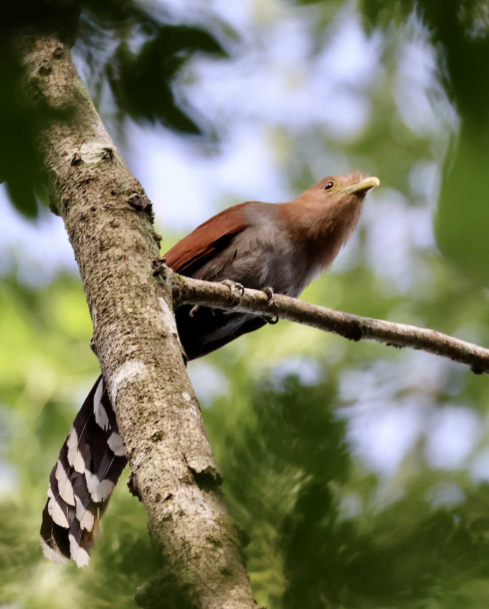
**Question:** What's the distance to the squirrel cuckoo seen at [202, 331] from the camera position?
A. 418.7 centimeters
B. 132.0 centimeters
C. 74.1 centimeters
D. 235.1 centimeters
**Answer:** C.

